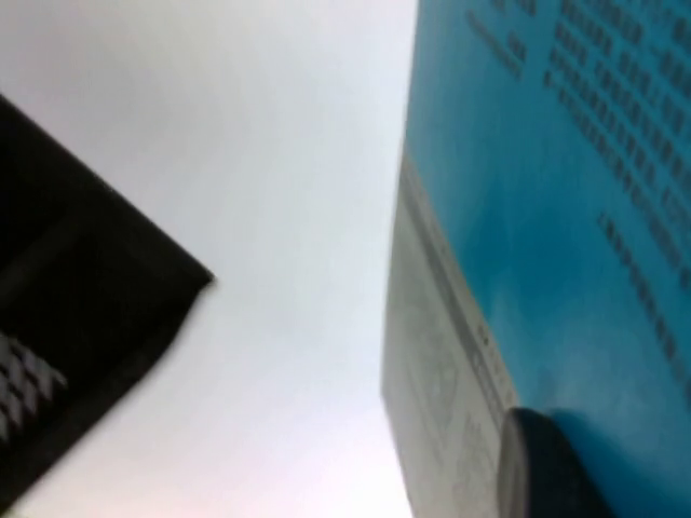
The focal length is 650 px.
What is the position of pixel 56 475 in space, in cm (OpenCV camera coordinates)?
(-20.5, 15.3, 48.1)

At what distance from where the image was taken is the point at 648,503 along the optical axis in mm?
78

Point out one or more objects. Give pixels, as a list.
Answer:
- book (561, 163)

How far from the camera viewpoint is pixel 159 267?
399mm

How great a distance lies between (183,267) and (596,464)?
0.339 metres

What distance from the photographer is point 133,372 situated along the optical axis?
0.421m

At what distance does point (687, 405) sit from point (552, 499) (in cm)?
2.1

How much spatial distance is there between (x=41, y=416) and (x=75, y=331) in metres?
0.068

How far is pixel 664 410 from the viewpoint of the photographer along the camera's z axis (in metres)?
0.075

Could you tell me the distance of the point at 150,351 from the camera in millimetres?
418

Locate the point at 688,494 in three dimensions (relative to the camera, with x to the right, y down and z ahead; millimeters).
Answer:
(38, 25, 71)

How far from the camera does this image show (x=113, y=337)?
1.366ft

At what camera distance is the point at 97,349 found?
419 mm

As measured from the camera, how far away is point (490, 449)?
13.1 cm
